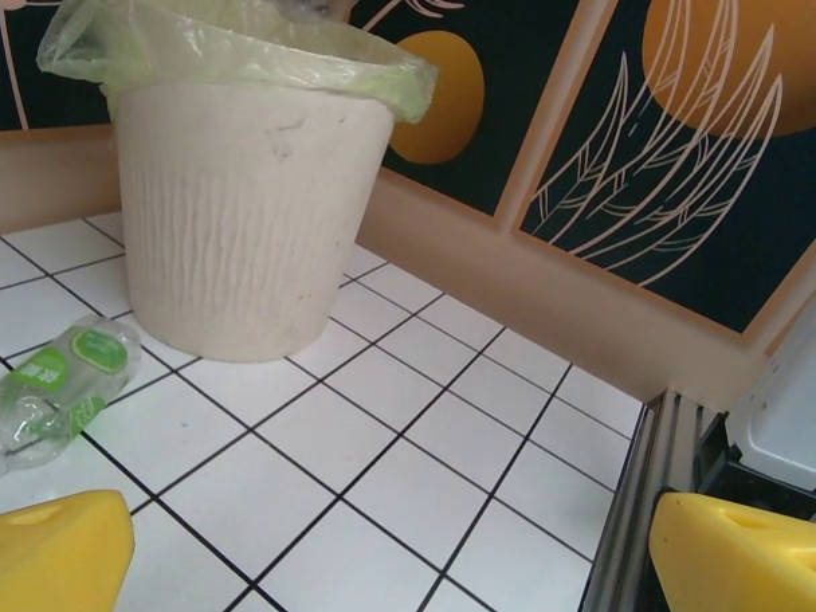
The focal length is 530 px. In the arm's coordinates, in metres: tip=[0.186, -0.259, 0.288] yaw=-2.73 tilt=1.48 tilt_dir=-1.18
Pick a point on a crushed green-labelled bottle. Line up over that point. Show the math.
Crushed green-labelled bottle: at (39, 408)
Going straight down, the gripper lands: below the picture
Error right in the picture ≈ -0.191 m
Error up in the picture ≈ 0.218 m
Picture right, in the arm's axes = (cos(yaw), sin(yaw)) = (cos(-2.73), sin(-2.73)) = (-0.916, -0.400)
Picture up, in the arm's axes = (-sin(yaw), cos(yaw)) = (0.400, -0.916)
Move = error right × picture right + error up × picture up = -0.191 × (-0.916, -0.400) + 0.218 × (0.400, -0.916) = (0.262, -0.123) m
New position = tip + move = (0.186, -0.259) + (0.262, -0.123) = (0.448, -0.382) m
Length of the move = √(0.262² + (-0.123)²) = 0.289 m
Lined up already (within 0.02 m)? 0.289 ≥ 0.02, so no
